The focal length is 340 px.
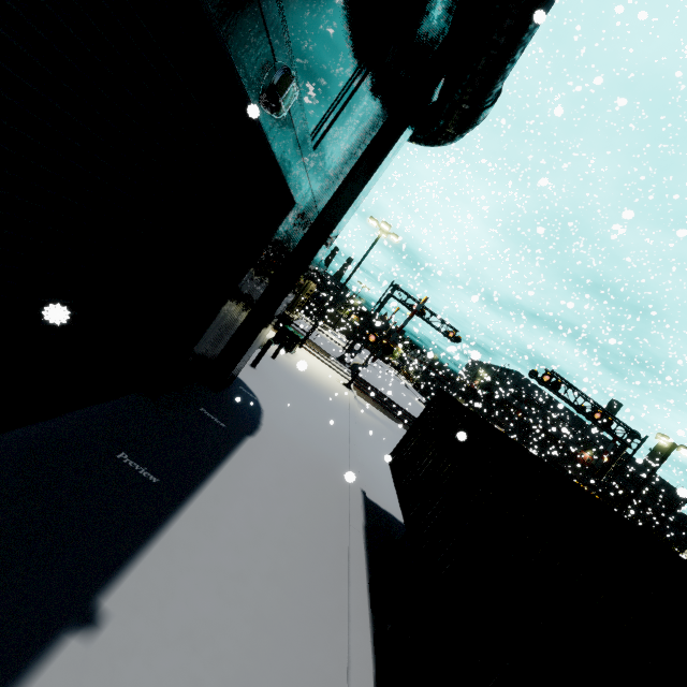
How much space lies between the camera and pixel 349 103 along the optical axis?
5.57 m

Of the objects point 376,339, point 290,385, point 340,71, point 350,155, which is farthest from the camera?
point 376,339

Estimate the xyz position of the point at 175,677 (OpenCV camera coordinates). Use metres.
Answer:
(-1.41, 2.81, 2.89)

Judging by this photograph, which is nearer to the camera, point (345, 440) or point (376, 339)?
point (345, 440)

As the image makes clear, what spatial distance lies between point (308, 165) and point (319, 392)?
1110 centimetres

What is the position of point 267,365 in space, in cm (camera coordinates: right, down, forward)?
(-305, 89, 1384)

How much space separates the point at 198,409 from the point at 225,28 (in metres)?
6.20

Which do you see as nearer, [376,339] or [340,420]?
[340,420]

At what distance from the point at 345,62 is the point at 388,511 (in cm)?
987

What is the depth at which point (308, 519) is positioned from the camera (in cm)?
620

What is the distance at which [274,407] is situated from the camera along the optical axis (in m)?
10.1

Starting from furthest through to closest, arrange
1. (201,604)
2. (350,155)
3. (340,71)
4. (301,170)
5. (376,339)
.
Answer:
(376,339) > (350,155) > (301,170) > (340,71) > (201,604)

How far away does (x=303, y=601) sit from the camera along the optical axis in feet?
14.6

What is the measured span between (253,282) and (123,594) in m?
5.36

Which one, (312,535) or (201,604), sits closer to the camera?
(201,604)

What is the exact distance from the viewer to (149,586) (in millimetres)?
3387

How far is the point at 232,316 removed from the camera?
7340mm

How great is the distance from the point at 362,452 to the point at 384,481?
1518 mm

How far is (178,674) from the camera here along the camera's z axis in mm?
2920

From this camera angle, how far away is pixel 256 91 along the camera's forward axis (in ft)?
11.3

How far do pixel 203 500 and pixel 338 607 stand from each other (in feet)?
7.88

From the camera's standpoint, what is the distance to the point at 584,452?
65.1 metres

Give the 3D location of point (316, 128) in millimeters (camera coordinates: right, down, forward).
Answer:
(-427, -3360, 5363)
